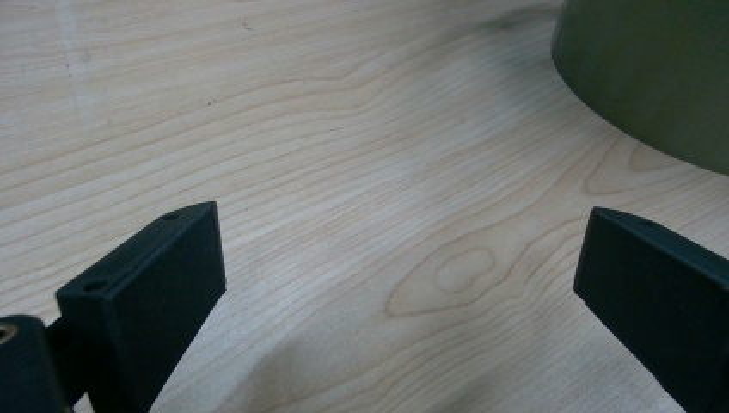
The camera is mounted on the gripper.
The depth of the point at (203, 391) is 4 in.
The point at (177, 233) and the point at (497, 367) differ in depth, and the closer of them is the point at (177, 233).
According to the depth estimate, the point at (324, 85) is 8 in from the camera.
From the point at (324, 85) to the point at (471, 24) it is 4 in.
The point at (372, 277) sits 5 in from the camera.
